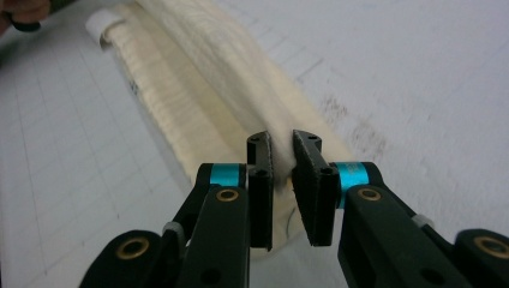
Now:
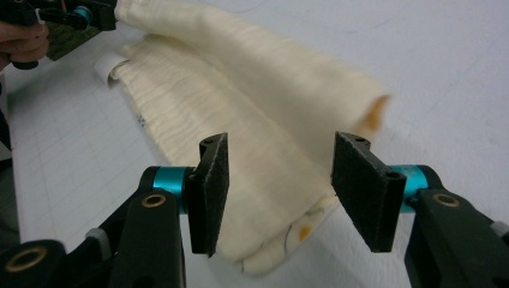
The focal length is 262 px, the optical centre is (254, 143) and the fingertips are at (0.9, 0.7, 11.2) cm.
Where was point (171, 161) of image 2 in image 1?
[165, 132]
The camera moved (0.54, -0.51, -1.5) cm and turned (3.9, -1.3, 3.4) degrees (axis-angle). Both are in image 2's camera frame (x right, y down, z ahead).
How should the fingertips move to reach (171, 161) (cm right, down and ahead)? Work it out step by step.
In image 1: (165, 132)
Lens distortion: small
With the camera's turn undone = (165, 132) rotated by (-3.9, 1.3, -3.4) degrees = (172, 155)
Parallax in y = 155 - 161 = -6 px, too small to triangulate
Estimated depth ≈ 19.6 cm
Right of the camera = (x - centre x) * depth / focal length = (171 - 254) * 19.6 / 262 = -6.2 cm
Down from the camera = (y - centre y) * depth / focal length = (161 - 143) * 19.6 / 262 = 1.3 cm
From the fingertips = (right, down, depth) - fingertips = (-6.2, 1.3, 19.6) - (0.9, 0.7, 11.2) = (-7.1, 0.6, 8.4) cm
Between the fingers? no
